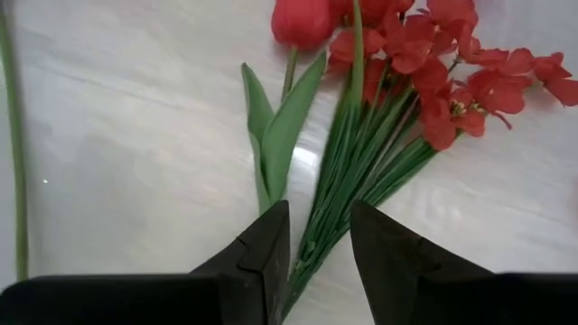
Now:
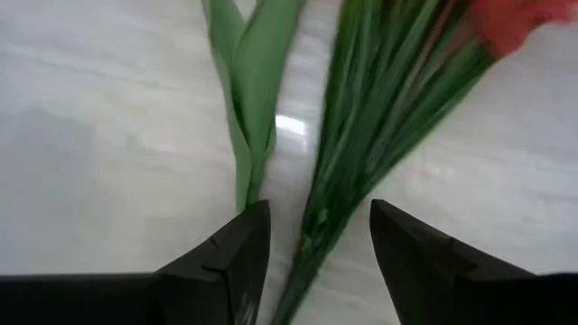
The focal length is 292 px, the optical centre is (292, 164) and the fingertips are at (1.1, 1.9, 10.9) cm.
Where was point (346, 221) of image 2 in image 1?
[329, 249]
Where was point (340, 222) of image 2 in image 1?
[324, 250]
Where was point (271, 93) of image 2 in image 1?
[284, 161]
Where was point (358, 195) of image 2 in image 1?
[337, 234]
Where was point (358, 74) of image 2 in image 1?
[341, 156]
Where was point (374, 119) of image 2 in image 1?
[350, 186]
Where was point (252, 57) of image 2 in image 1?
[275, 138]
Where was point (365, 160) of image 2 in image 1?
[343, 212]
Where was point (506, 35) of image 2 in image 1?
[439, 139]
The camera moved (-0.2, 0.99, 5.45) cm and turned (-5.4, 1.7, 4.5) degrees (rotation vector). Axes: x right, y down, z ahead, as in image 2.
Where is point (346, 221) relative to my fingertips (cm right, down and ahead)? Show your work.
Same point in image 1: (329, 249)
Lens distortion: small
Corrected for the turn = (329, 249) rotated by (5.4, -1.7, -4.5) degrees = (325, 217)
Shift in x = 325 − 346 = -21 px
Pixels from centre = 325 − 292 = 33 px
Depth = (focal length × move right − pixels from centre × move ahead) ÷ shift = (292 × (-0.2) − 33 × 5.45) ÷ (-21) = (-58.4 − 179.85) ÷ (-21) = -238.25 ÷ (-21) = 11.3 cm
Right of the camera = (x − centre x) × depth ÷ focal length = (346 − 292) × 11.3 ÷ 292 = 2.1 cm
Down from the camera = (y − centre y) × depth ÷ focal length = (221 − 164) × 11.3 ÷ 292 = 2.2 cm
From the fingertips = (right, down, depth) − fingertips = (2.1, 2.2, 11.3) − (1.1, 1.9, 10.9) = (1.0, 0.3, 0.4) cm
Between the fingers? yes
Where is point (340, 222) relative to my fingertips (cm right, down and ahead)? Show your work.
Same point in image 1: (324, 250)
Lens distortion: small
Corrected for the turn = (324, 250) rotated by (5.4, -1.7, -4.5) degrees = (320, 218)
Shift in x = 320 − 340 = -20 px
Pixels from centre = 320 − 292 = 28 px
Depth = (focal length × move right − pixels from centre × move ahead) ÷ shift = (292 × (-0.2) − 28 × 5.45) ÷ (-20) = (-58.4 − 152.6) ÷ (-20) = -211 ÷ (-20) = 10.6 cm
Right of the camera = (x − centre x) × depth ÷ focal length = (340 − 292) × 10.6 ÷ 292 = 1.7 cm
Down from the camera = (y − centre y) × depth ÷ focal length = (222 − 164) × 10.6 ÷ 292 = 2.1 cm
From the fingertips = (right, down, depth) − fingertips = (1.7, 2.1, 10.6) − (1.1, 1.9, 10.9) = (0.6, 0.2, -0.3) cm
Between the fingers? yes
